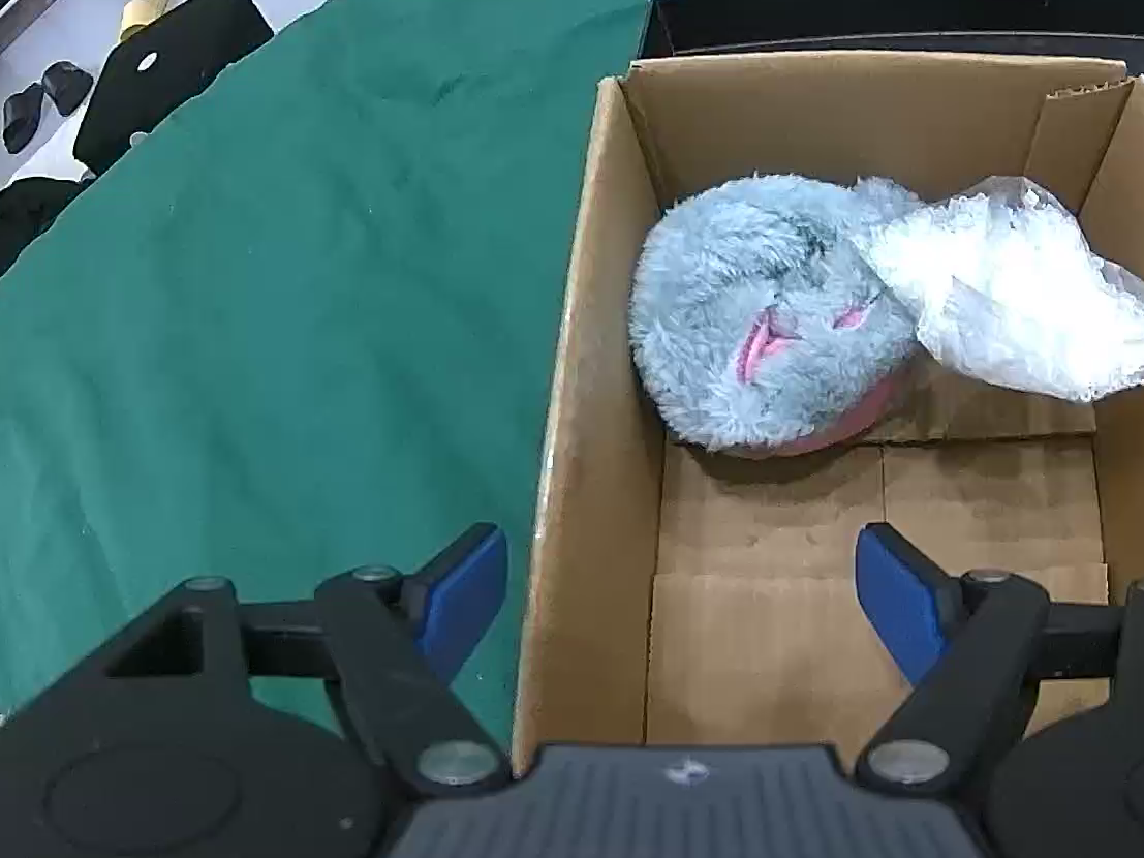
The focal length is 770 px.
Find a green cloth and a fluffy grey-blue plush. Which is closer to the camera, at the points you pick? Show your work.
Green cloth: pixel (272, 360), depth ≈ 31.6 cm
Fluffy grey-blue plush: pixel (760, 323), depth ≈ 20.1 cm
Depths: 20.1 < 31.6
Answer: fluffy grey-blue plush
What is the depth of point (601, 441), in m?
0.18
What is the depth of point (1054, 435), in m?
0.23
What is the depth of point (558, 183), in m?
0.33
